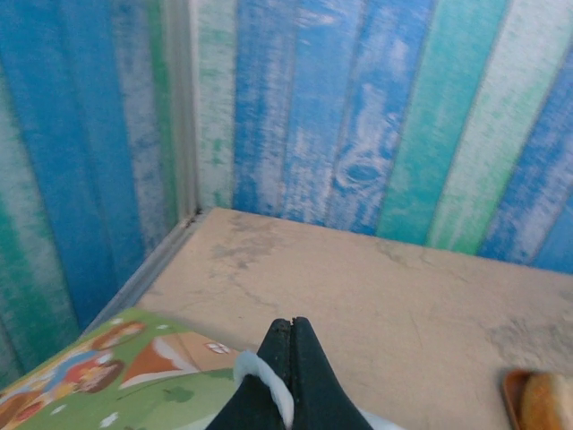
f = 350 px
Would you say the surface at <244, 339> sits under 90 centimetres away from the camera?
yes
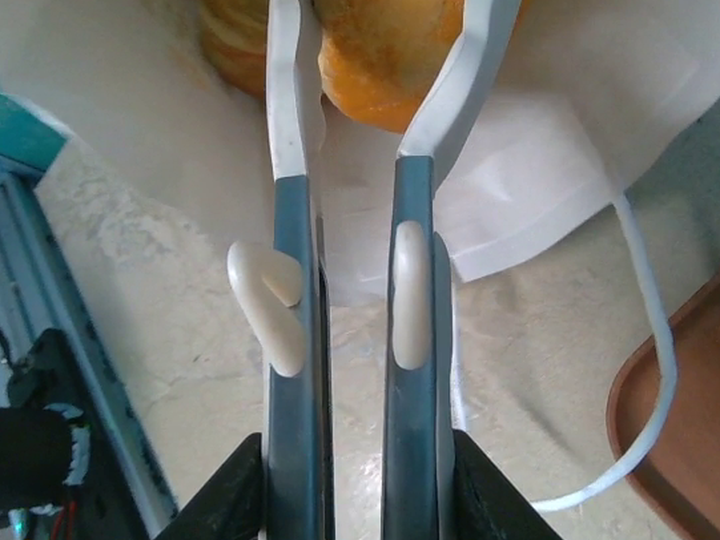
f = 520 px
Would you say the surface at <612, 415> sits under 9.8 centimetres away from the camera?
no
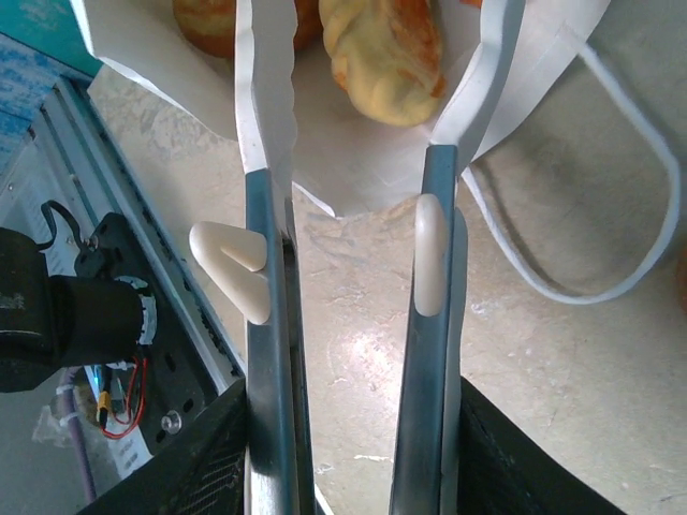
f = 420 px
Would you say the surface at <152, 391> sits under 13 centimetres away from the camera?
no
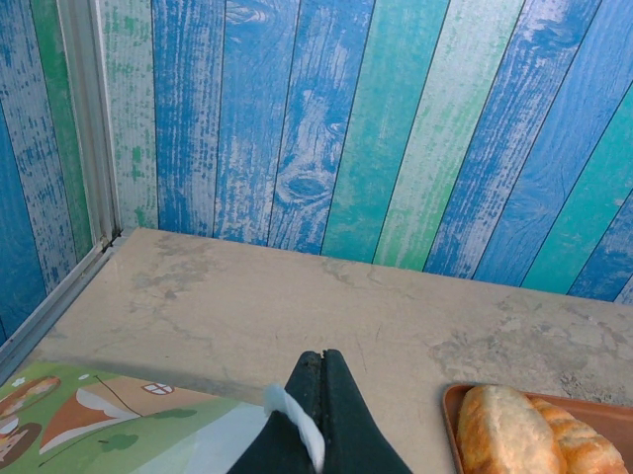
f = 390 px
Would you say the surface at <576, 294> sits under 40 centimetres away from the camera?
no
